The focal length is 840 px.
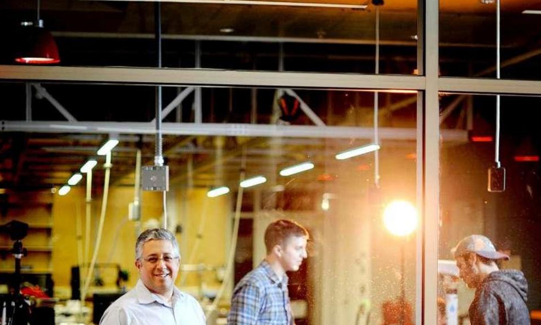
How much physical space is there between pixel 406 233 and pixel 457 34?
268 cm

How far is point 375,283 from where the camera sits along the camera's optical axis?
226 inches

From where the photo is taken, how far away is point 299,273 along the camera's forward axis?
5.15 meters

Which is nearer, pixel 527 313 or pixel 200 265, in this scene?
pixel 527 313

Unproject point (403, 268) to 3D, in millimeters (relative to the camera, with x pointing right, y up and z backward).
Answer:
(749, -597, -4741)

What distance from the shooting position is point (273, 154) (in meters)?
12.0

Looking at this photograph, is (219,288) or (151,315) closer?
(151,315)

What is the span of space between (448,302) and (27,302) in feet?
17.3

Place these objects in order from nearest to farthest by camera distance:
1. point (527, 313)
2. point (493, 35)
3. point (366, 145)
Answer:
point (527, 313) < point (493, 35) < point (366, 145)

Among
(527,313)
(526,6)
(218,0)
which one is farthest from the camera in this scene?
(218,0)

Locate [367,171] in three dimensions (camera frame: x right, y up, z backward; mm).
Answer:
(1248, -118, -10803)

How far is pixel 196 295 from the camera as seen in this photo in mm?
12109

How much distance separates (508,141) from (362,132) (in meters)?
1.79

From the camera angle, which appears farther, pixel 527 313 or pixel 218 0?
pixel 218 0

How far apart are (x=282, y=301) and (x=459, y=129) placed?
660 cm

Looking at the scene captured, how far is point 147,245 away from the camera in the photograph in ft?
11.9

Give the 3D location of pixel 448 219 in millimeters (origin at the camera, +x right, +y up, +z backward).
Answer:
(1055, -336, -4979)

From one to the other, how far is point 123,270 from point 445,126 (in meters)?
4.94

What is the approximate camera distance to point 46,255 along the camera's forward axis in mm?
11556

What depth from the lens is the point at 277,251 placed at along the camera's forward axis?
496 cm

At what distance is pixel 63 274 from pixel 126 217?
1327 mm

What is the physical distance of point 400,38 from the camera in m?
9.14

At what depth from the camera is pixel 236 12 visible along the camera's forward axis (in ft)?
26.4
